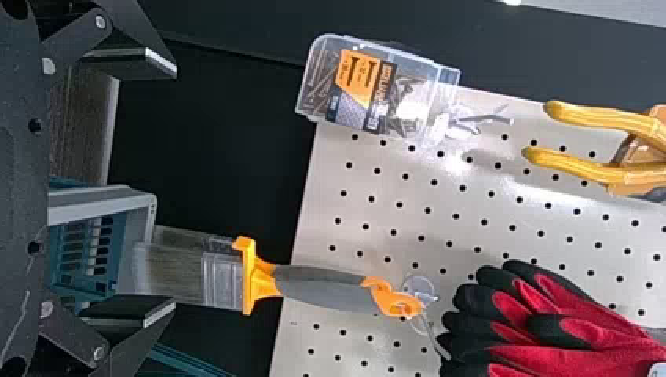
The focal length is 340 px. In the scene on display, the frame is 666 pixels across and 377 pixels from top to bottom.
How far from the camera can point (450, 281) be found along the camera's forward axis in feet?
1.140

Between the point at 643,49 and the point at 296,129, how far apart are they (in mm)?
367

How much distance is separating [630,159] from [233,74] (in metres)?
0.369

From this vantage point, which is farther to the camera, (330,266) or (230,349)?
(230,349)

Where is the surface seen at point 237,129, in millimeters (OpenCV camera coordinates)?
(-106, -64, 379)

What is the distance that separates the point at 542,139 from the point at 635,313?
7.90 inches

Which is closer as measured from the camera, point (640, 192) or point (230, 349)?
point (640, 192)

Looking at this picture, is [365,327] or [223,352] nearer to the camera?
[365,327]

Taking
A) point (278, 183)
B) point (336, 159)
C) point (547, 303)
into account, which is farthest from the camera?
point (278, 183)

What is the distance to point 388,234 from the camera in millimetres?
347

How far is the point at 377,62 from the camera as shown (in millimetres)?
255

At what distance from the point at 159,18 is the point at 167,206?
0.212 m

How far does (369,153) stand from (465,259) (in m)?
0.146

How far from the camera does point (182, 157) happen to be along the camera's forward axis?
1.266ft

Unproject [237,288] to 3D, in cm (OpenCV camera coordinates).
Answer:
(-7.6, 8.0, 26.9)

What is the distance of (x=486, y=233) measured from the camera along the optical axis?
0.342 metres

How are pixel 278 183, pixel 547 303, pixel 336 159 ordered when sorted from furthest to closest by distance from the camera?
pixel 278 183 → pixel 336 159 → pixel 547 303

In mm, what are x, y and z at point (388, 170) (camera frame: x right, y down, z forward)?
(56, -17, 342)

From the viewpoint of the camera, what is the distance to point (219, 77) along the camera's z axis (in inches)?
14.83

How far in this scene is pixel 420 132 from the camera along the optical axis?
26.7 cm

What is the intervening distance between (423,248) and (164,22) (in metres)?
0.375

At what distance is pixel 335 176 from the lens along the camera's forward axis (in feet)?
1.136

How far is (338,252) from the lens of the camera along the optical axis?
1.154ft
